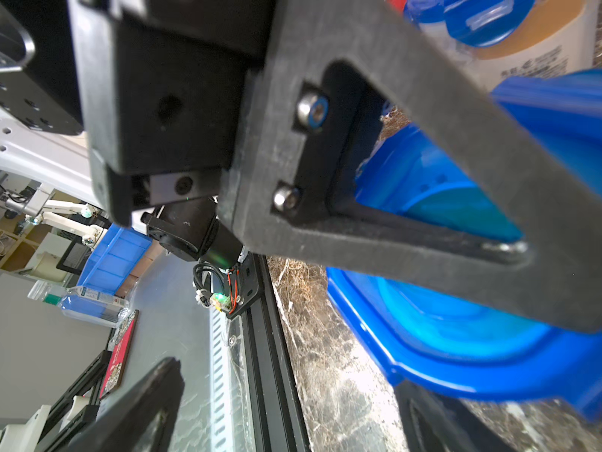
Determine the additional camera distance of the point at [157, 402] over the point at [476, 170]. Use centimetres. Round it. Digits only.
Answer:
3
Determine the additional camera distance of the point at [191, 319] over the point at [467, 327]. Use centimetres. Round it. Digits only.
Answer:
36
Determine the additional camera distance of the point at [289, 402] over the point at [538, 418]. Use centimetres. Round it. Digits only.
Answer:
10
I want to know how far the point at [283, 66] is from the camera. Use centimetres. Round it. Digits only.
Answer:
5
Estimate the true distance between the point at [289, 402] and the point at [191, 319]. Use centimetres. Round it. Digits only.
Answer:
26
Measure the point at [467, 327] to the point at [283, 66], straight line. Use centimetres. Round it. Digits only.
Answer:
7
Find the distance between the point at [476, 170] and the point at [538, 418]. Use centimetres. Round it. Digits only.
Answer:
18
